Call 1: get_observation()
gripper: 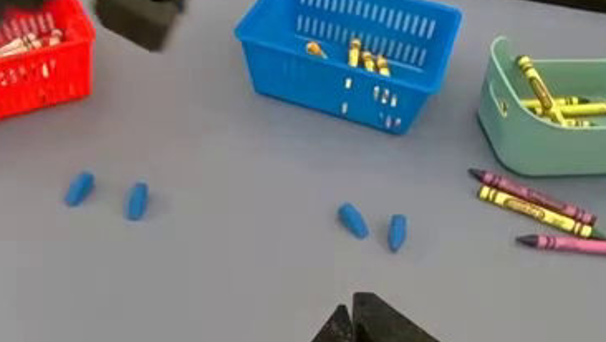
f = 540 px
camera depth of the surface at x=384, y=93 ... 39.1 centimeters
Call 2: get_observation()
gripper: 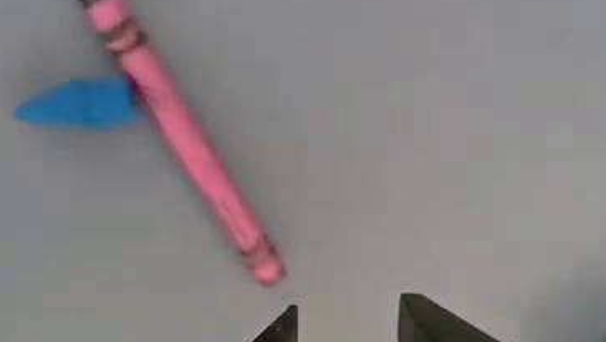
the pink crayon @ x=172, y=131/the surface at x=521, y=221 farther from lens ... The surface at x=521, y=221
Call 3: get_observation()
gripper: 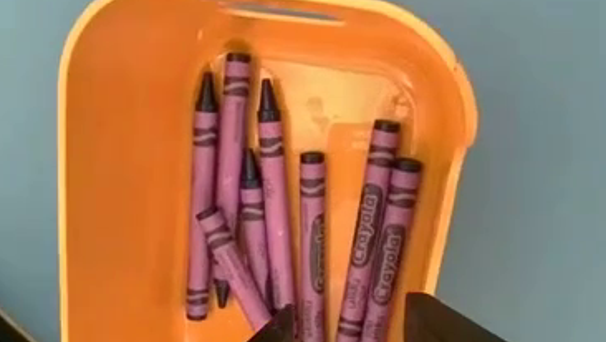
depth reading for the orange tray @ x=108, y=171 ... 15.5 centimeters
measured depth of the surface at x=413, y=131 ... 16.8 centimeters
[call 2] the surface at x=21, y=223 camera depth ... 12.5 centimeters
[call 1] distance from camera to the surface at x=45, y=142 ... 38.7 centimeters
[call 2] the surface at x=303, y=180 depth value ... 14.6 centimeters
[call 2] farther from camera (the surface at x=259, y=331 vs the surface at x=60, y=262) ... The surface at x=259, y=331
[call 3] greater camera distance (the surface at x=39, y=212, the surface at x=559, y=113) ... The surface at x=39, y=212
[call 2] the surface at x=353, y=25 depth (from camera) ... 14.0 centimeters
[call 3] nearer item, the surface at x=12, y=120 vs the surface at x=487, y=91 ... The surface at x=487, y=91
